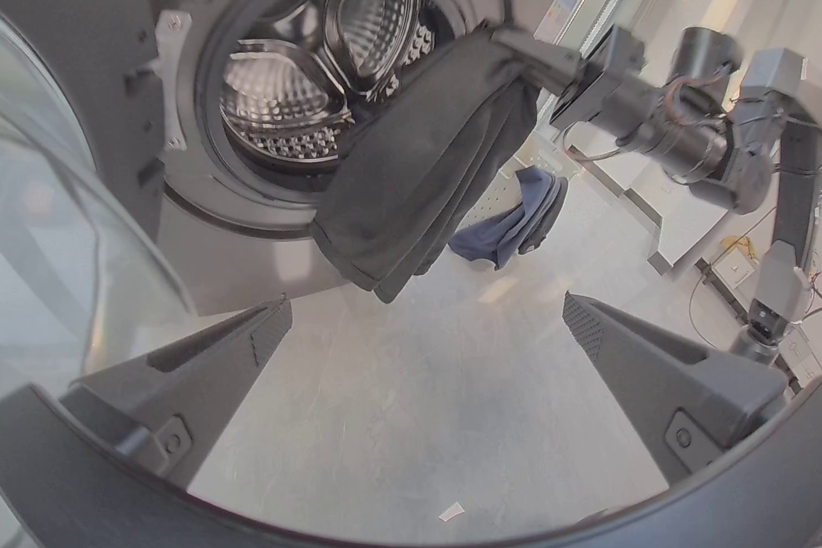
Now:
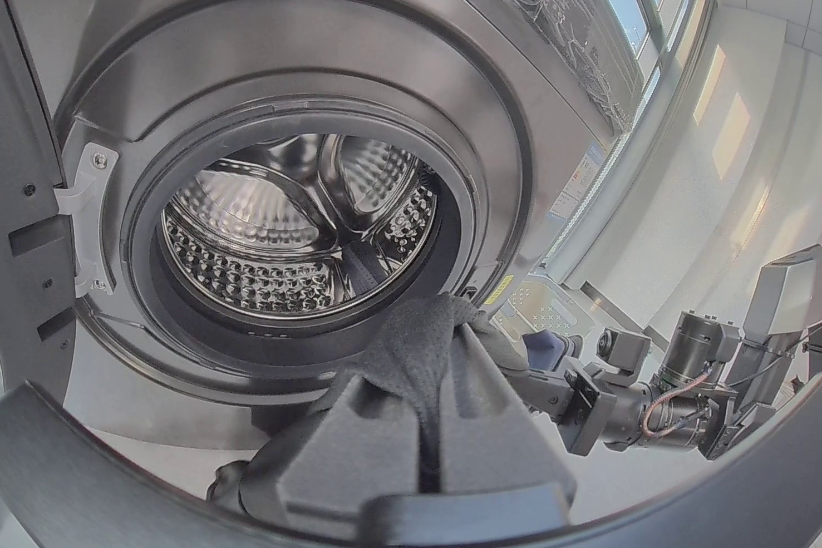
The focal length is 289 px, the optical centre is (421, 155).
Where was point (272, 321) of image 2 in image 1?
[308, 163]
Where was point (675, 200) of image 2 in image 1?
[659, 70]
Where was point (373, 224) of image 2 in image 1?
[376, 83]
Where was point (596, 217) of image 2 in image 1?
hidden
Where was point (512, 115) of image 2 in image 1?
out of view
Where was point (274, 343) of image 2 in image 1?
[315, 180]
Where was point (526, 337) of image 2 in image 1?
[518, 174]
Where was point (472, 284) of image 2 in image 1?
hidden
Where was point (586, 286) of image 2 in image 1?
[573, 149]
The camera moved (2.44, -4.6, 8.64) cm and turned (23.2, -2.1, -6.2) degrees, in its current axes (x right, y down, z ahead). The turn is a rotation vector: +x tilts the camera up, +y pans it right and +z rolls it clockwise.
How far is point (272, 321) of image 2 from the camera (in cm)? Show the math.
Match in image 1: (308, 163)
Lens distortion: too large to triangulate
Estimated depth ≈ 31.1 cm
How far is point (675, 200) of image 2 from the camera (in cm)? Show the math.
Match in image 1: (659, 70)
Lens distortion: too large to triangulate
Estimated depth ≈ 165.7 cm
